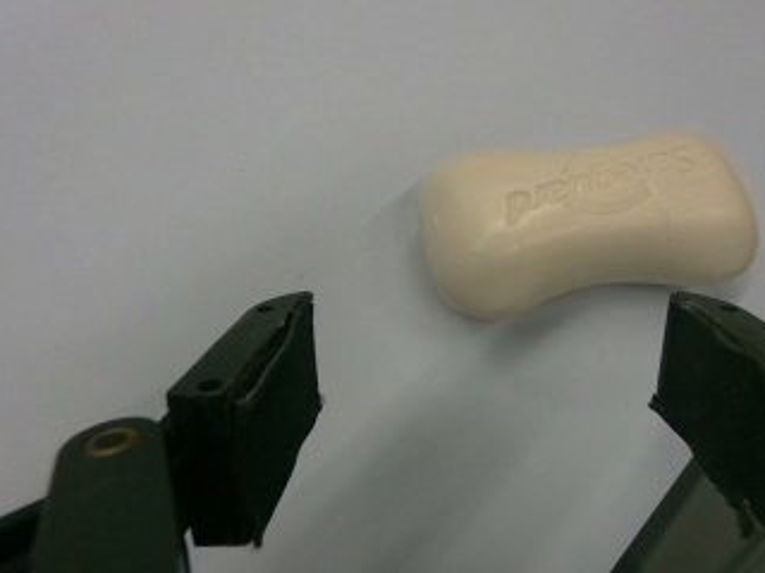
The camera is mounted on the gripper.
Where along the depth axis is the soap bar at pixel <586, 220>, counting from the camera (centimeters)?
14.0 centimeters
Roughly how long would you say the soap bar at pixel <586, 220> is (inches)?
3.7 inches
